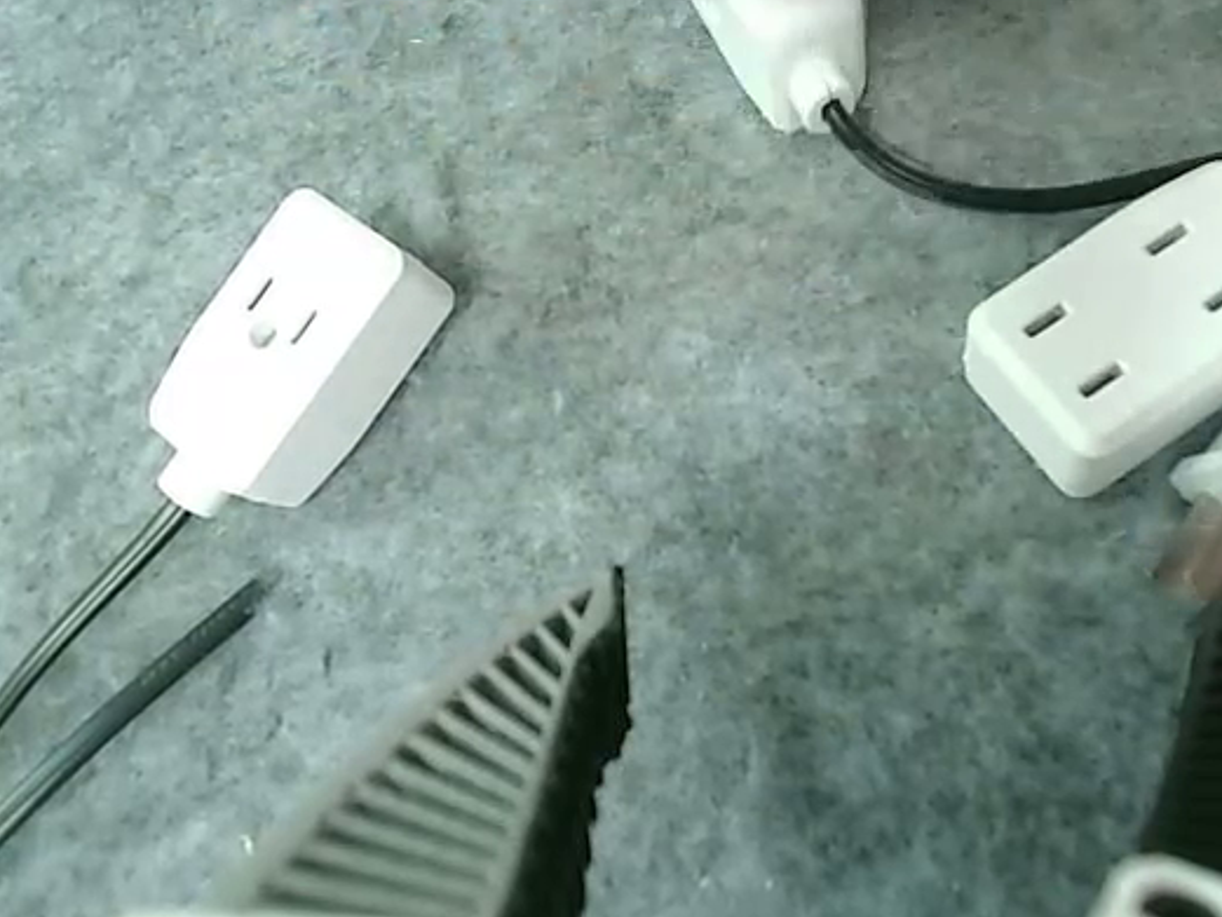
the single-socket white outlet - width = 3.0 cm
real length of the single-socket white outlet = 5.1 cm
